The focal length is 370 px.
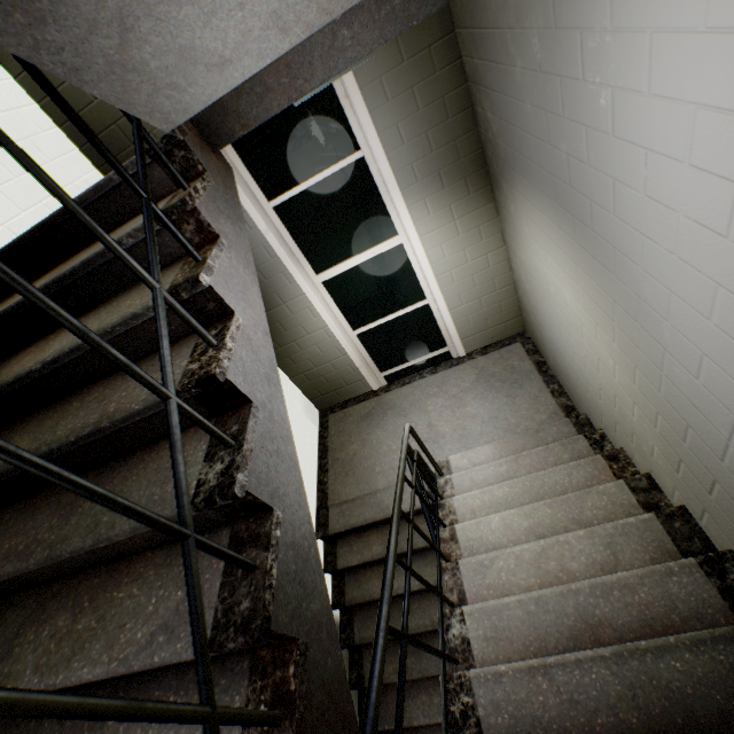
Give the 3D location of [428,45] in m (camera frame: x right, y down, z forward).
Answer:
(0.45, -2.37, 2.71)

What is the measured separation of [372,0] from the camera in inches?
54.6

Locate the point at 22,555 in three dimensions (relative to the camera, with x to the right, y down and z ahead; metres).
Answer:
(-1.16, 0.64, 1.24)

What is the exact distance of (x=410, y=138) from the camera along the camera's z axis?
122 inches

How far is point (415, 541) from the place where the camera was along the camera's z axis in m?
3.68

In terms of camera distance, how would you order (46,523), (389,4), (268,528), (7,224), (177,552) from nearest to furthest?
(268,528)
(177,552)
(46,523)
(389,4)
(7,224)

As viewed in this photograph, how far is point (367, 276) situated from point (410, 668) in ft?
12.9

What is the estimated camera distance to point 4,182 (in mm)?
2307

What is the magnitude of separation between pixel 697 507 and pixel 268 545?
2.22 meters

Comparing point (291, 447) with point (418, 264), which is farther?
point (418, 264)

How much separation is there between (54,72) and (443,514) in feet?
10.5

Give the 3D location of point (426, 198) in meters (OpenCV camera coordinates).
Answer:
(0.55, -1.58, 3.45)

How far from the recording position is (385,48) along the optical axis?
8.86ft

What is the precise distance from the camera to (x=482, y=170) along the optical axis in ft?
10.9

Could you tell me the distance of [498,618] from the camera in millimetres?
1983

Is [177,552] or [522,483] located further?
[522,483]

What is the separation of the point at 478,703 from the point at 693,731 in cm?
79

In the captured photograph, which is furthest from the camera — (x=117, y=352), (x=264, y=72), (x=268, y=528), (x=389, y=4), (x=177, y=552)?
(x=264, y=72)

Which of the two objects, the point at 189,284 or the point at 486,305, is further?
the point at 486,305

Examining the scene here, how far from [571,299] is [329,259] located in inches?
95.6

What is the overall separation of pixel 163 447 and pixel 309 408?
3.81 metres

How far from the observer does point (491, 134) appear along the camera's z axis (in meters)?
2.81

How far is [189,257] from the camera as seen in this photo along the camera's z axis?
1445mm
